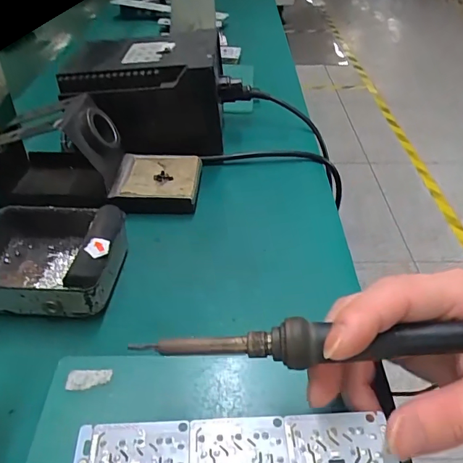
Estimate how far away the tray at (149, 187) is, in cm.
38.0
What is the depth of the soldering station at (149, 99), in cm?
42.9
